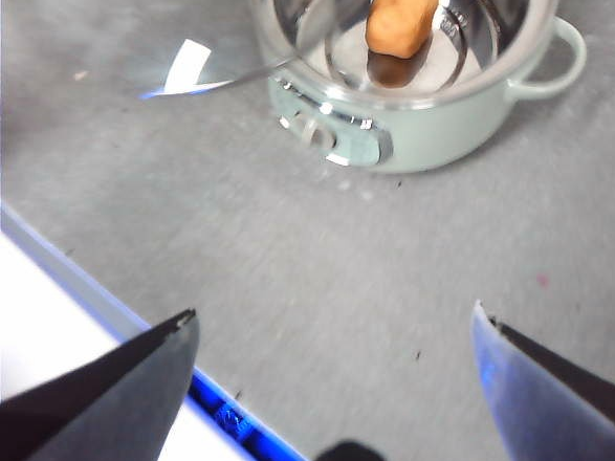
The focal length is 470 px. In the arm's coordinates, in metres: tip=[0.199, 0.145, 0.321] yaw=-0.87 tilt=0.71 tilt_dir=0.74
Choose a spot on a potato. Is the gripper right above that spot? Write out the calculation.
Potato: pixel (400, 16)
Where the gripper would land: (354, 382)
Gap right in the image ≈ 0.040 m
Gap up in the image ≈ 0.295 m
Image right, in the arm's axes = (cos(yaw), sin(yaw)) = (cos(-0.87), sin(-0.87)) = (0.645, -0.764)
Image up, in the arm's axes = (-sin(yaw), cos(yaw)) = (0.764, 0.645)
Move = gap right * image right + gap up * image up = 0.040 * (0.645, -0.764) + 0.295 * (0.764, 0.645) = (0.251, 0.160) m
New position = tip + move = (0.199, 0.145) + (0.251, 0.160) = (0.450, 0.305) m
Length of the move = sqrt(0.251^2 + 0.160^2) = 0.298 m
Lined up (within 0.02 m)? 0.298 >= 0.02, so no
